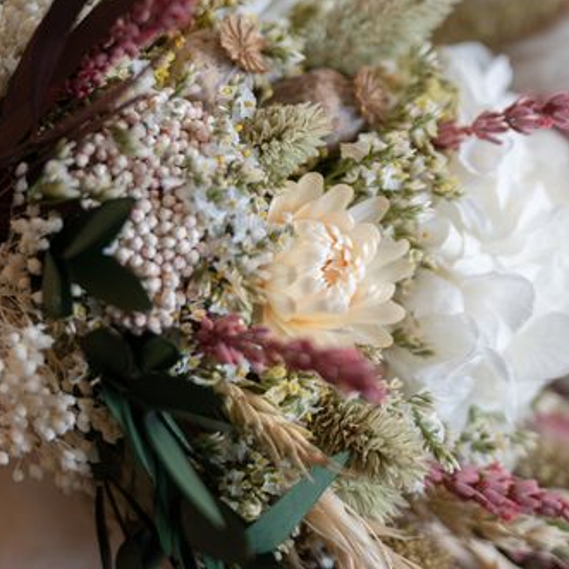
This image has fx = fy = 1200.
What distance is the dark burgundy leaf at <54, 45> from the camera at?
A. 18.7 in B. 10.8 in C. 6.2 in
B
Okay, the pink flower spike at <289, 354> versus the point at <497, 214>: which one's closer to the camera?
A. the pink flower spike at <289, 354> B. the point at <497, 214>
A
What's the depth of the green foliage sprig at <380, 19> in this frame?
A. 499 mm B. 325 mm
B
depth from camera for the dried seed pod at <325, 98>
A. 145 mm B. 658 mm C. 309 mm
C
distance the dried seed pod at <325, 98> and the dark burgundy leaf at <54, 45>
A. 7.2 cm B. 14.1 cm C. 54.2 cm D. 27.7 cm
A
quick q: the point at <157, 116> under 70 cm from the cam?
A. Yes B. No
A
